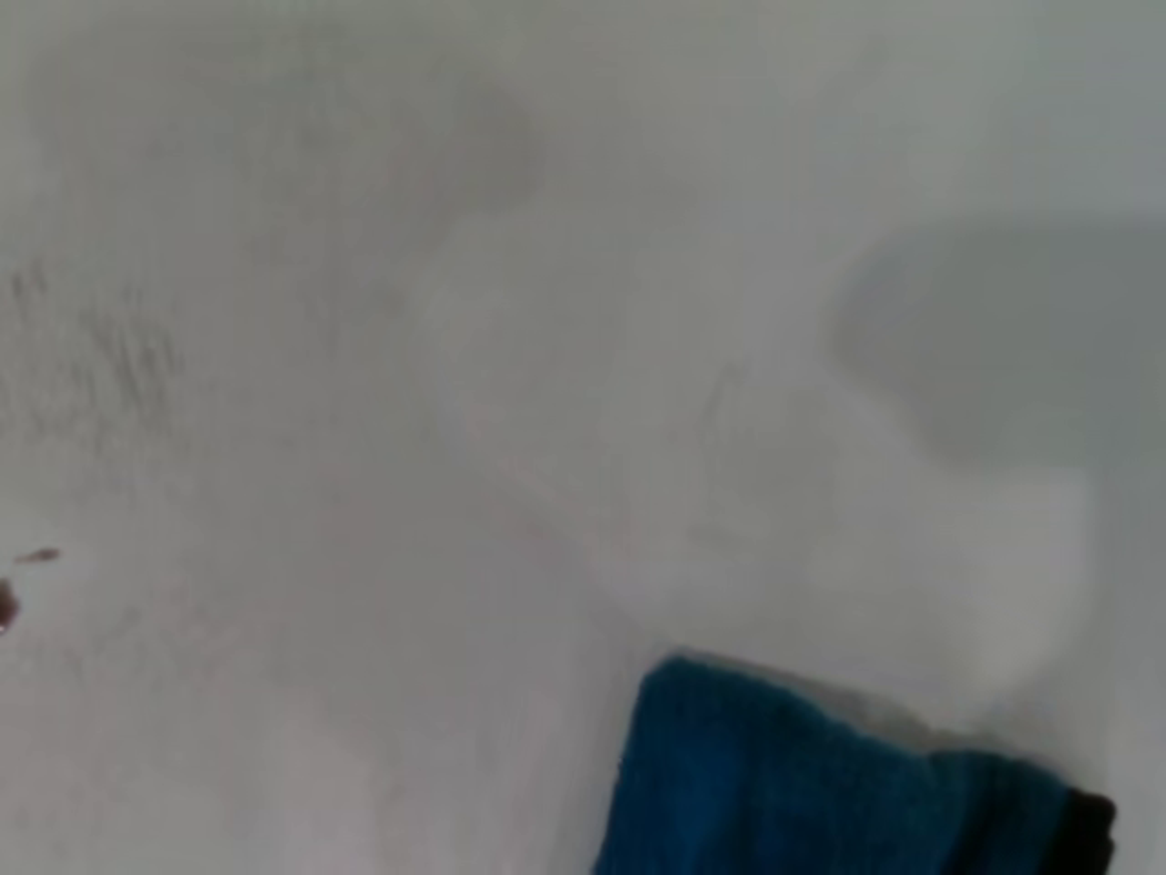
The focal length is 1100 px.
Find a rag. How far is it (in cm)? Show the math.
Position in the image: (822, 795)
Endpoints: (620, 764), (1035, 764)
Apparent size = 1035 - 620 = 415 px
Real size ≈ 7.9 cm
Depth = focal length * real size / apparent size = 1100 * 7.9 / 415 = 20.9 cm
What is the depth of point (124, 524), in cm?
23.4
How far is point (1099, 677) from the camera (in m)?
0.221
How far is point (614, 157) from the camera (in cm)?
24.8
